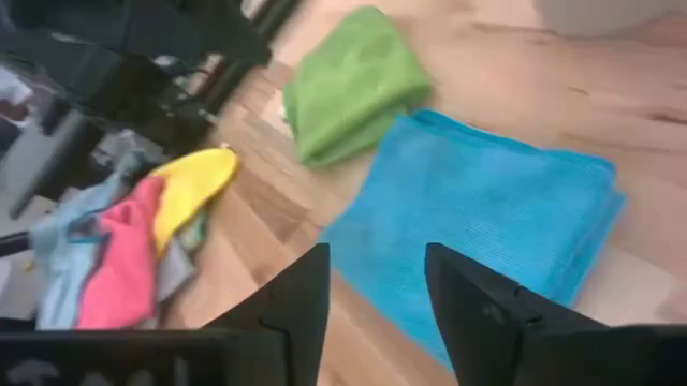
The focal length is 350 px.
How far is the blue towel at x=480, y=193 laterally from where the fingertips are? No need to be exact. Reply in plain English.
Around 0.07 m right.
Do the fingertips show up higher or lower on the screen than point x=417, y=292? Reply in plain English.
In the image, the fingertips appear higher than point x=417, y=292.
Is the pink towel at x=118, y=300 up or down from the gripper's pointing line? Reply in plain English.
In the gripper's own frame, pointing straight at the pink towel at x=118, y=300 requires the gripper to move down.
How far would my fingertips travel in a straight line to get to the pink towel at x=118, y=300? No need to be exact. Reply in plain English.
Around 0.36 m, I'd say.
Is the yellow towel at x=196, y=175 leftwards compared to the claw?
yes
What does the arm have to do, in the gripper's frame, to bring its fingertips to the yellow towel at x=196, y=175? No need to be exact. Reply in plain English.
Move 0.20 m left, 0.07 m down and 0.32 m forward.
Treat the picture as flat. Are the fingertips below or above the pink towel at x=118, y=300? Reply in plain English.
The fingertips appear above the pink towel at x=118, y=300 in the picture.
